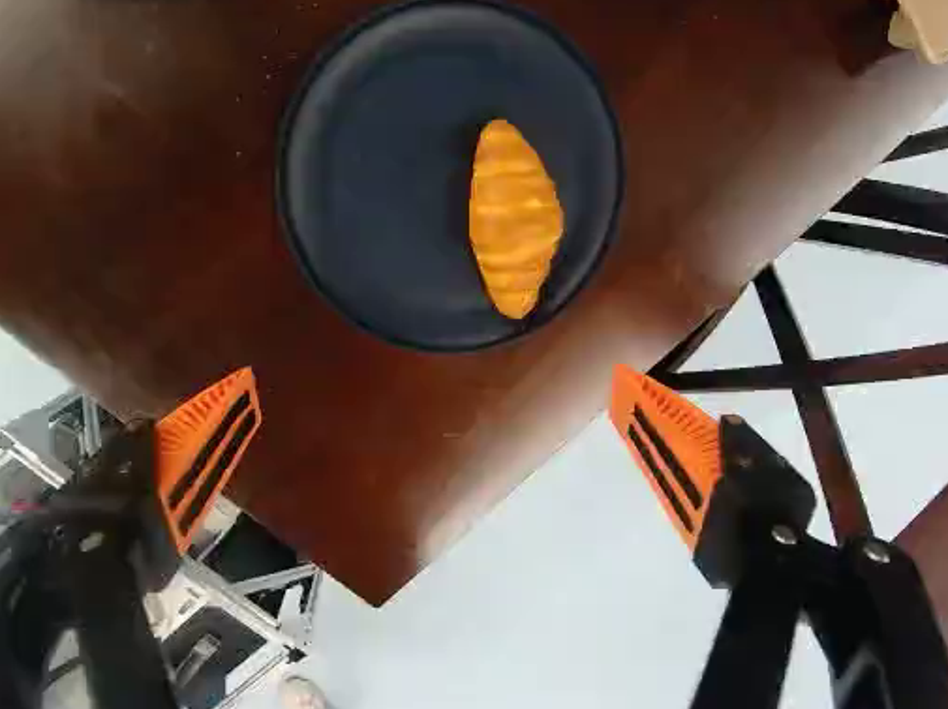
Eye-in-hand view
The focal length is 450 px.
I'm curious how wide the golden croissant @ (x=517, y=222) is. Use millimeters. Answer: I'd say 66mm.
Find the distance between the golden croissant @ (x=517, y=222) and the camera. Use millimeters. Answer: Estimated at 310mm.
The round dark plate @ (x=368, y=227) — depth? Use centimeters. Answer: Around 34.8cm.
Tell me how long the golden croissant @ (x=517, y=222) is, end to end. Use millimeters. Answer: It's about 138mm long.
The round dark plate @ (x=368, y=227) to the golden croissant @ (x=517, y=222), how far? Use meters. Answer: Somewhere around 0.115m.
